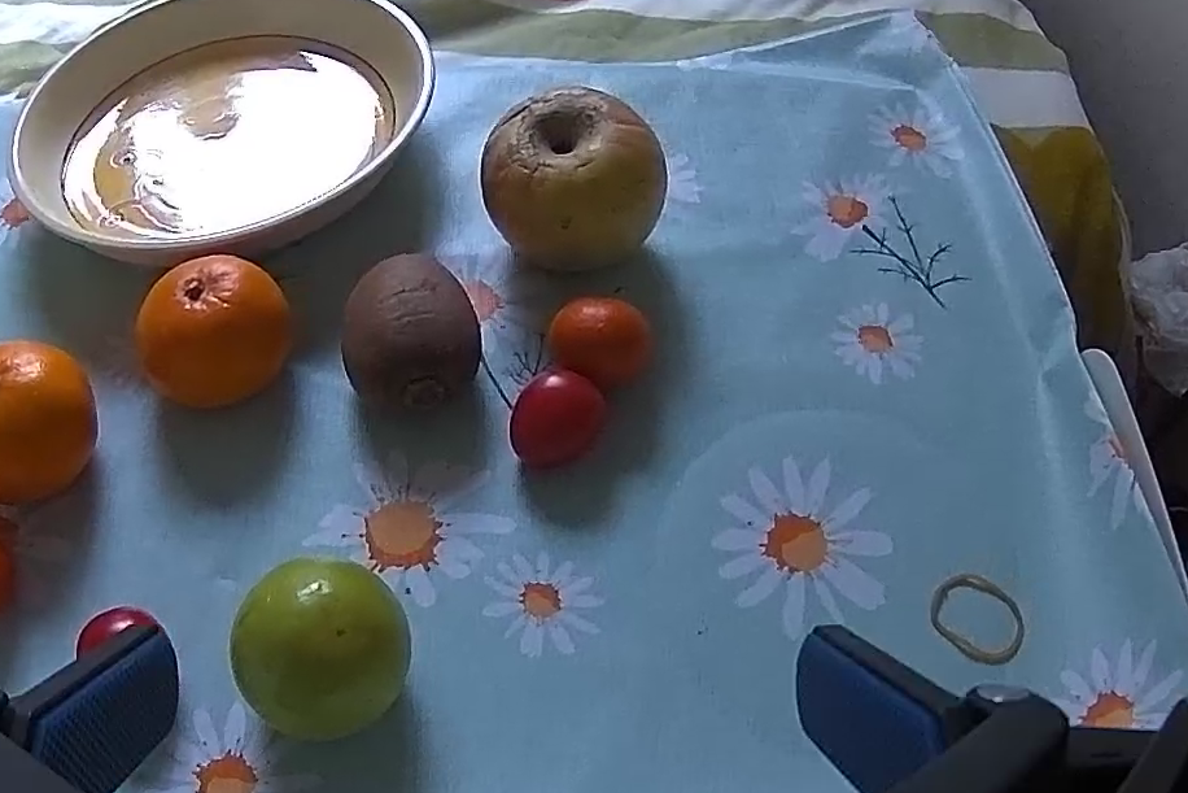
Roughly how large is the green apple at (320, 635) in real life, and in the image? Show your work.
Physical size ~ 5.2 cm
Edge pixels: (320, 558), (320, 739)
Size in pixels = 739 - 558 = 181 px
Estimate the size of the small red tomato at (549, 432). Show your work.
Physical size ~ 3.5 cm
Edge pixels: (532, 467), (578, 374)
Size in pixels = sqrt((578 - 532)**2 + (467 - 374)**2) = 104 px
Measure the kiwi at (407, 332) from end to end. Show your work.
Physical size ~ 4.8 cm
Edge pixels: (343, 332), (479, 332)
Size in pixels = 479 - 343 = 136 px
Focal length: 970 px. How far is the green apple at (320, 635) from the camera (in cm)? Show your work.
Distance from the camera = focal length * physical size / size in pixels = 970 * 5.2 / 181 = 27.9 cm
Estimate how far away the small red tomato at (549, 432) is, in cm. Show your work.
Distance from the camera = focal length * physical size / size in pixels = 970 * 3.5 / 104 = 32.6 cm
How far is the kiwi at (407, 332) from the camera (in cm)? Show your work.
Distance from the camera = focal length * physical size / size in pixels = 970 * 4.8 / 136 = 34.2 cm
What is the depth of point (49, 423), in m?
0.309
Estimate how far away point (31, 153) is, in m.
0.407
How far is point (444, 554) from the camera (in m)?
0.319
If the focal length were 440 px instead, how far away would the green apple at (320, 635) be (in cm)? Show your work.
Distance from the camera = focal length * physical size / size in pixels = 440 * 5.2 / 181 = 12.6 cm
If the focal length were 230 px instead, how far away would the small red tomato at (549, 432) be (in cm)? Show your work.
Distance from the camera = focal length * physical size / size in pixels = 230 * 3.5 / 104 = 7.7 cm
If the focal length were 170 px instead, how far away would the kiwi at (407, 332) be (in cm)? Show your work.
Distance from the camera = focal length * physical size / size in pixels = 170 * 4.8 / 136 = 6.0 cm
